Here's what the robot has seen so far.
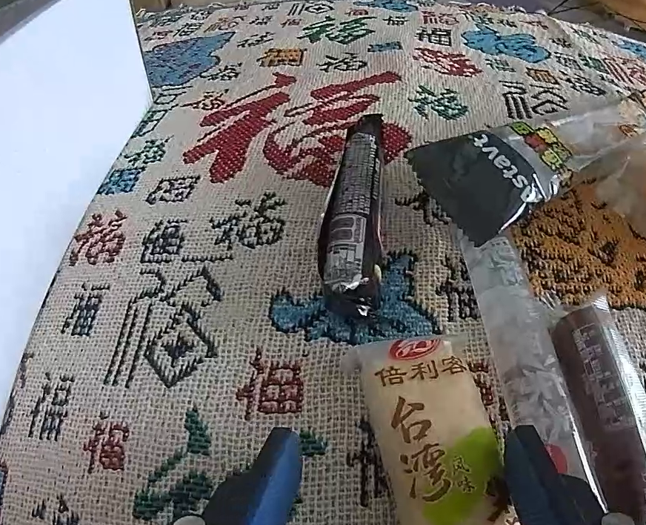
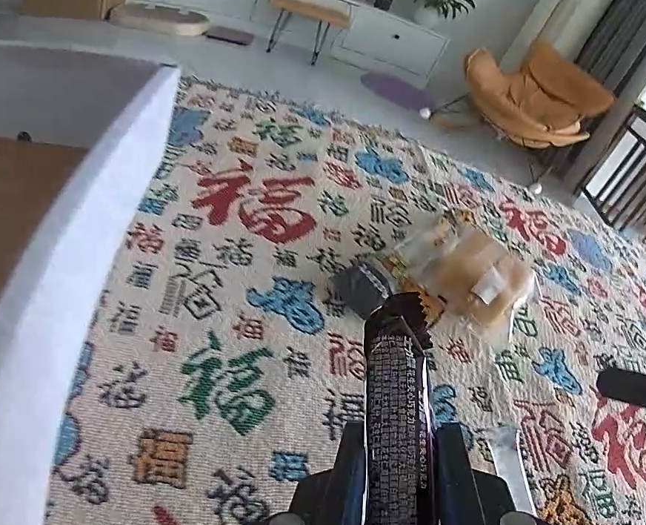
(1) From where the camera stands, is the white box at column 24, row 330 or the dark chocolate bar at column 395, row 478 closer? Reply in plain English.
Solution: For the white box at column 24, row 330 versus the dark chocolate bar at column 395, row 478, closer to the camera is the dark chocolate bar.
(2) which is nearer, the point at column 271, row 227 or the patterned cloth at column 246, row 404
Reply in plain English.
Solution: When the point at column 271, row 227 and the patterned cloth at column 246, row 404 are compared by distance to the camera, the closer is the patterned cloth at column 246, row 404.
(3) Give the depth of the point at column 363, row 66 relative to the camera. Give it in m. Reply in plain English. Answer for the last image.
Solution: The camera's distance to the point at column 363, row 66 comes out to 2.636 m.
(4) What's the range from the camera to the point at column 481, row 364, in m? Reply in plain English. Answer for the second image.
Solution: The point at column 481, row 364 is at a depth of 0.359 m.
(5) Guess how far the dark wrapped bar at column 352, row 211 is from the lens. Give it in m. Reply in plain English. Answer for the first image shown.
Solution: Along the camera's viewing axis, the dark wrapped bar at column 352, row 211 is 0.161 m out.
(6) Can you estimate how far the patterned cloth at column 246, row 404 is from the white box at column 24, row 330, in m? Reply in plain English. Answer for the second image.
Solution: The 3D distance between the white box at column 24, row 330 and the patterned cloth at column 246, row 404 comes to 0.147 m.
